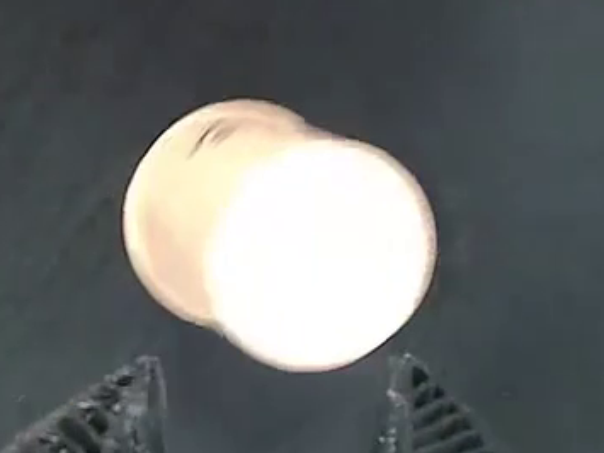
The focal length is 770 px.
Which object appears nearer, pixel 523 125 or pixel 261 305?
pixel 261 305

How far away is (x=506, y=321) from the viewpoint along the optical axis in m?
0.311

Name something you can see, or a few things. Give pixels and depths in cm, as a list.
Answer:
- paper cup (283, 234): 18.3 cm

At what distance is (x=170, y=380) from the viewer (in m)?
0.268

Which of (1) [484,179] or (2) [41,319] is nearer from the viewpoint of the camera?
(2) [41,319]

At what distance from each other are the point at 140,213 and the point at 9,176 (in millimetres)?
44

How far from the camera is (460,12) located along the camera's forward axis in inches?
11.26

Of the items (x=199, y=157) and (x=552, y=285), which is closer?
(x=199, y=157)

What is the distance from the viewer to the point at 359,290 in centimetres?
19.2

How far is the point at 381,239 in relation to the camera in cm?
19.3

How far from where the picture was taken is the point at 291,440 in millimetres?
287

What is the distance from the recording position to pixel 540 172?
12.07 inches

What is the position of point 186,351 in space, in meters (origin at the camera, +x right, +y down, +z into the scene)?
(-0.041, 0.044, 0.268)

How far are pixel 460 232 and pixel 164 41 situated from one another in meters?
0.130

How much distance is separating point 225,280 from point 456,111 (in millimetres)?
144

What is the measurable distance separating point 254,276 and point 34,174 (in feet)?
0.331

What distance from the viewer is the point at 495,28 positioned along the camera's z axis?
292 millimetres

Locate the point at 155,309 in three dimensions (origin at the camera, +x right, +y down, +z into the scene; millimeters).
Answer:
(-50, 28, 262)
